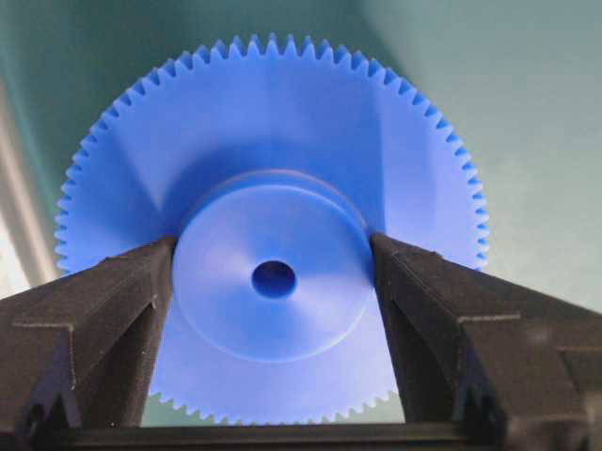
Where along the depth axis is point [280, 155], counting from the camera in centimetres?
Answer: 16.4
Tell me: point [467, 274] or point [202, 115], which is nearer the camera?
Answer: point [467, 274]
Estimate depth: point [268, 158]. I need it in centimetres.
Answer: 16.4
